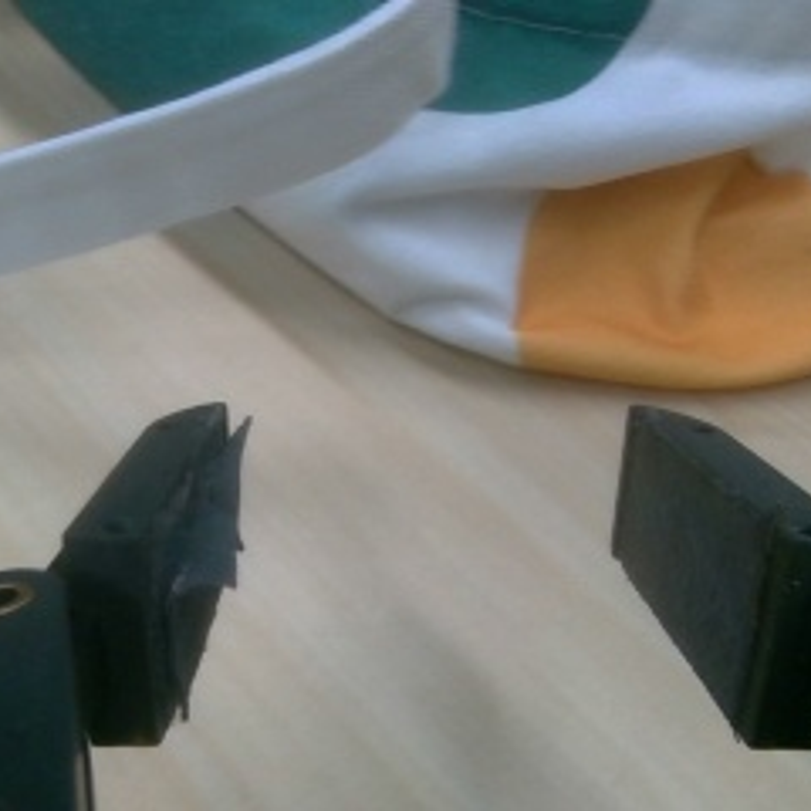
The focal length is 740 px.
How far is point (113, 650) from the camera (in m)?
0.068
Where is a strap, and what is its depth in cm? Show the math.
Position in the image: (8, 211)
Edge pixels: (35, 146), (73, 255)
Apparent size = √((73 - 35)² + (255 - 146)²) = 115 px
Actual size ≈ 2.1 cm
Depth = focal length × actual size / apparent size = 740 × 2.1 / 115 = 13.5 cm
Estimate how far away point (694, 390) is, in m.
0.181
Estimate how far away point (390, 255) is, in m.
0.170
